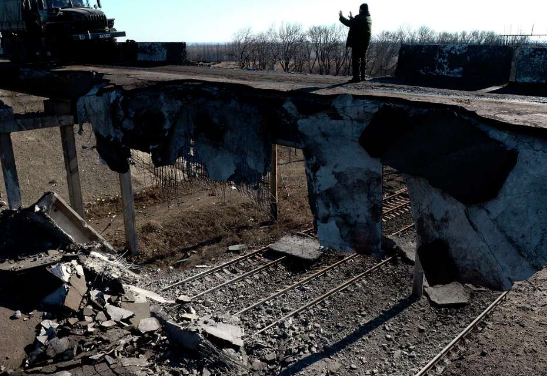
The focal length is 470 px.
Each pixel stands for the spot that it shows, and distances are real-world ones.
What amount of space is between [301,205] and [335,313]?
6.53m

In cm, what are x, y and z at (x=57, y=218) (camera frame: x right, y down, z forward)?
(-462, 65, 1040)

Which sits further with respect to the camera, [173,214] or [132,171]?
[132,171]

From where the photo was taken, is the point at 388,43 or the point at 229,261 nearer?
the point at 229,261

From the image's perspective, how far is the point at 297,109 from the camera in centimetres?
556

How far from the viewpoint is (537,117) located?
13.6 feet

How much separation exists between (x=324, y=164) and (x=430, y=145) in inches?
56.2

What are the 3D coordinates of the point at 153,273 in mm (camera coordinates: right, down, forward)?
(-2762, 1980, 11113)

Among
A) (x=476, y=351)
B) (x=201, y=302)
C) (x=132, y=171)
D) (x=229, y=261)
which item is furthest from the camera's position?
(x=132, y=171)

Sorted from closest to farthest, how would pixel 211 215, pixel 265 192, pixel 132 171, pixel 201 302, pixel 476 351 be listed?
pixel 476 351 < pixel 265 192 < pixel 201 302 < pixel 211 215 < pixel 132 171

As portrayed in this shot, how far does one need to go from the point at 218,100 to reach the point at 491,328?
5.18 metres

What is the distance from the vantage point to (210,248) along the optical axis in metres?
12.3

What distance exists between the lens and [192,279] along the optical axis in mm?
10439

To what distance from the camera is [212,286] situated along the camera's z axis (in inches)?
399

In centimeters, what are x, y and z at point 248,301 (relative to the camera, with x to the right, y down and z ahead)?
(-50, 228, 959)

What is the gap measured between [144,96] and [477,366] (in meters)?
6.17

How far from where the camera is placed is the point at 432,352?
26.3 feet

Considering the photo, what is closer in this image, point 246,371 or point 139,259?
point 246,371

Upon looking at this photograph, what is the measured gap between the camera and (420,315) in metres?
9.14

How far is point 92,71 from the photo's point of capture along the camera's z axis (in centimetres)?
922

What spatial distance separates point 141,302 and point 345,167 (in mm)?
5005

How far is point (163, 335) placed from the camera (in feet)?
24.7

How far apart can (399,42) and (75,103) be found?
169ft
